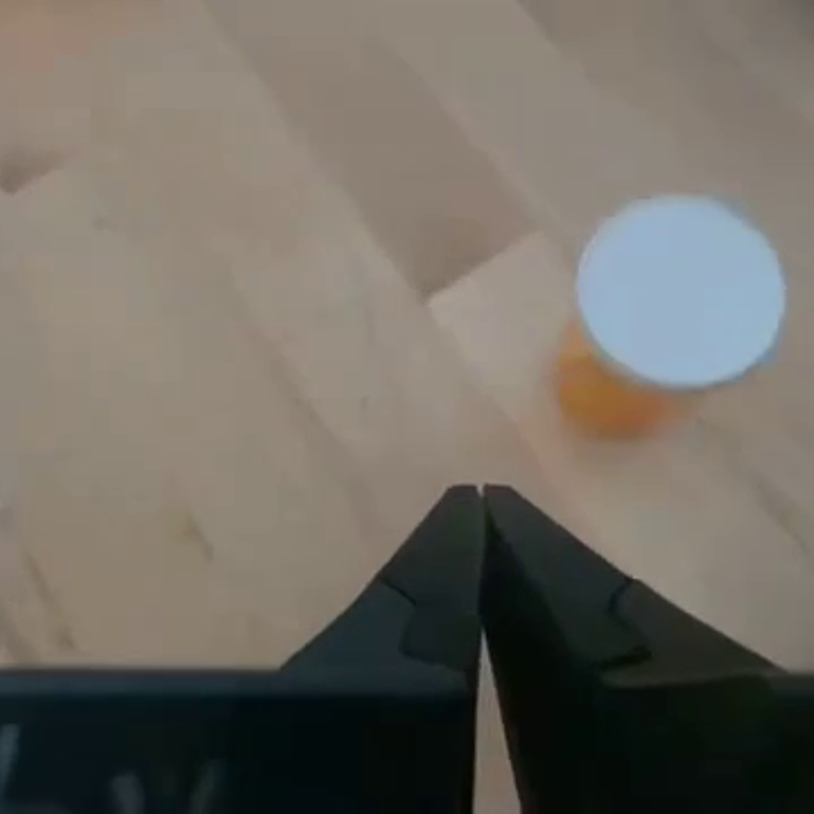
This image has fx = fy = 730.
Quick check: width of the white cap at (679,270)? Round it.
It measures about 2 in.
